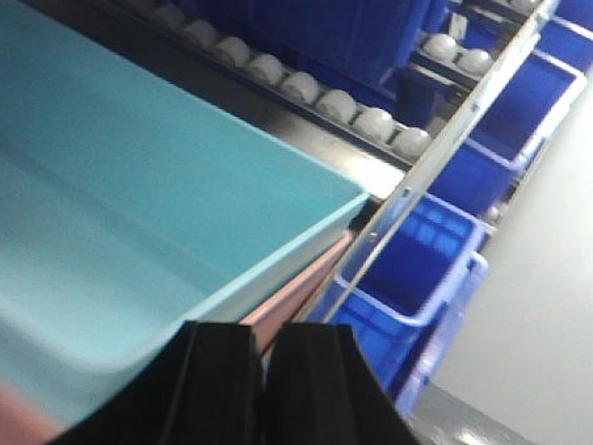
Query: What's the camera's distance to the sky-blue bin at (46, 205)? Roughly is fine.
Result: Around 42 centimetres.
Query: Report the point-to-point distance between point (125, 34) and the sky-blue bin at (46, 205). Roughly is fine.
Result: Around 21 centimetres.
Query: Distance between point (455, 116) and point (236, 289) please
Roughly is fine.
Result: Around 34 centimetres.
Query: Which is closer to the camera if you compare point (93, 440) and point (455, 116)?
Result: Point (93, 440).
Query: Estimate the distance between the camera and point (28, 398). Roughly is fine.
Result: Around 22 centimetres.
